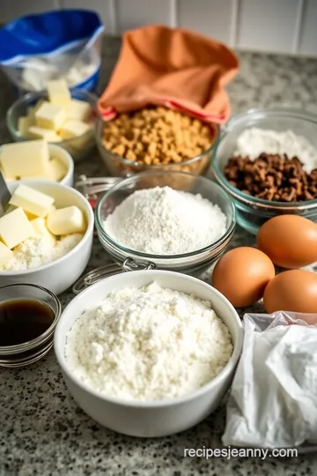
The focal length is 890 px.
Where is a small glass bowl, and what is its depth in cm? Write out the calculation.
Pixel: (178, 184)
Edge pixels: (95, 212), (234, 228)
Apparent span = sqrt((234 - 95)^2 + (228 - 212)^2) = 140 px
True span: about 12.6 cm
Depth = focal length * true span / apparent span = 890 * 12.6 / 140 = 80.1 cm
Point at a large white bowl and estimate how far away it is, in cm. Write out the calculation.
Pixel: (149, 410)
Edge pixels: (142, 435), (159, 271)
Apparent span = sqrt((159 - 142)^2 + (435 - 271)^2) = 165 px
True span: about 11.9 cm
Depth = focal length * true span / apparent span = 890 * 11.9 / 165 = 64.2 cm
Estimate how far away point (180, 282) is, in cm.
71.3
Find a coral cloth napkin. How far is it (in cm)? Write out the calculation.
Pixel: (171, 75)
Edge pixels: (111, 77), (236, 71)
Apparent span = sqrt((236 - 111)^2 + (77 - 71)^2) = 125 px
True span: about 13.3 cm
Depth = focal length * true span / apparent span = 890 * 13.3 / 125 = 94.7 cm
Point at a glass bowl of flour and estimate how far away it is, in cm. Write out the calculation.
Pixel: (165, 221)
Edge pixels: (95, 216), (234, 225)
Apparent span = sqrt((234 - 95)^2 + (225 - 216)^2) = 139 px
True span: about 12.0 cm
Depth = focal length * true span / apparent span = 890 * 12.0 / 139 = 76.8 cm
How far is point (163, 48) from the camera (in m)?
0.968
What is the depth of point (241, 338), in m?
0.667
